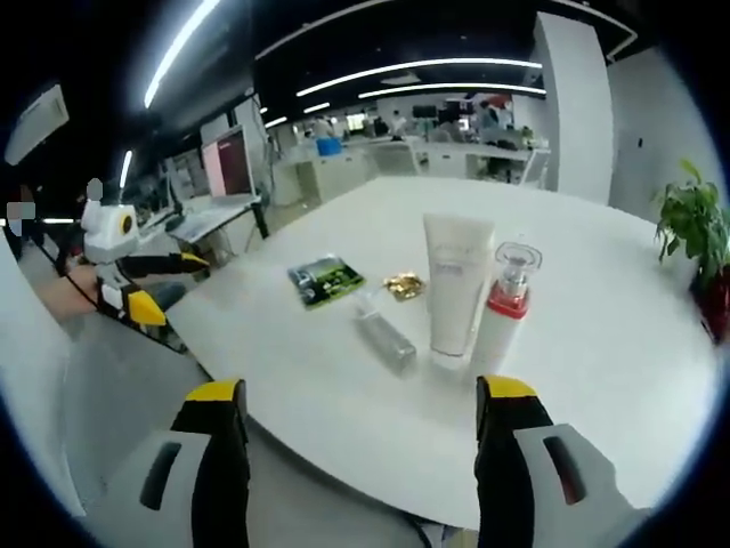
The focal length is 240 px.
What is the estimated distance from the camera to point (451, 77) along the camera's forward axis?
3.71 meters

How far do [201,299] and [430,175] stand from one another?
2.36 meters

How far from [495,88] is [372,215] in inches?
220.41

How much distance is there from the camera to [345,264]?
0.50 metres

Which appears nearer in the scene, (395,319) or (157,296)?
(395,319)

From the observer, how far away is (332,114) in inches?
185.74

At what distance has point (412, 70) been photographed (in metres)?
3.80

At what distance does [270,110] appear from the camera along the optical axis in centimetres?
429.4

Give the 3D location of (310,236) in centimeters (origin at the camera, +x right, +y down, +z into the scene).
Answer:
(-14.4, -11.0, 68.0)

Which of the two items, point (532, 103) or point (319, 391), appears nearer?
point (319, 391)

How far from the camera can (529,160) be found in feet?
4.07

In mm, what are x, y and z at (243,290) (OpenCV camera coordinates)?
(-262, 34, 495)

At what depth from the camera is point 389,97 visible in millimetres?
4559

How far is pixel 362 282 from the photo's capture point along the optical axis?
444 millimetres

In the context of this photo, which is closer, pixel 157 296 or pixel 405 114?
pixel 157 296

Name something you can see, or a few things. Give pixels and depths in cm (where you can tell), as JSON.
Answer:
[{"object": "green sachet", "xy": [325, 280], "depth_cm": 47.1}, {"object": "white table", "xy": [594, 343]}, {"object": "pump bottle", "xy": [502, 322], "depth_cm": 17.4}, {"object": "small gold packet", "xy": [404, 287], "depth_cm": 41.7}, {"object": "white tube", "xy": [457, 287], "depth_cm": 20.1}, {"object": "clear bottle", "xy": [382, 339]}]

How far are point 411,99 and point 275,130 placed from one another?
3.23 m

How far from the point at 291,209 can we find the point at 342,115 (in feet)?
9.86
